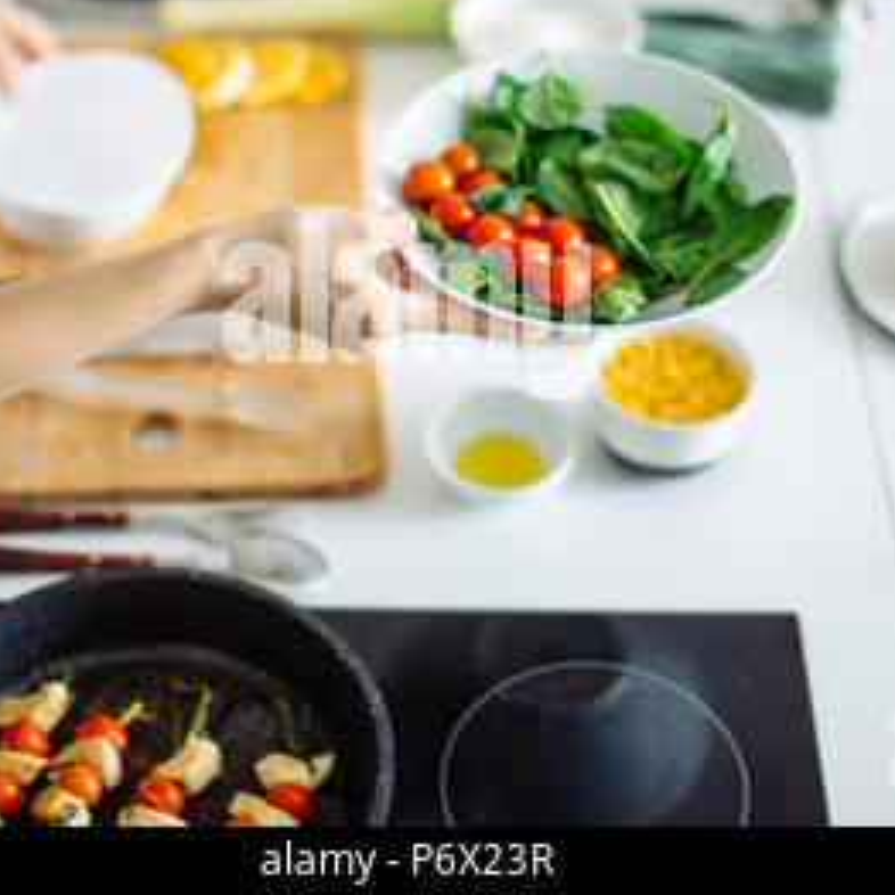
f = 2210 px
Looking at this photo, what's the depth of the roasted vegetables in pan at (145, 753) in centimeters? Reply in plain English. 110 cm from the camera.
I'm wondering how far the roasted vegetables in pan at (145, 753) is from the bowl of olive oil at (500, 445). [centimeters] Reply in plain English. Somewhere around 28 cm.
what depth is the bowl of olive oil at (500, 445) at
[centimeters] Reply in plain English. 124 cm, roughly.
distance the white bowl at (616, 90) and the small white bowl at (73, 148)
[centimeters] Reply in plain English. About 36 cm apart.
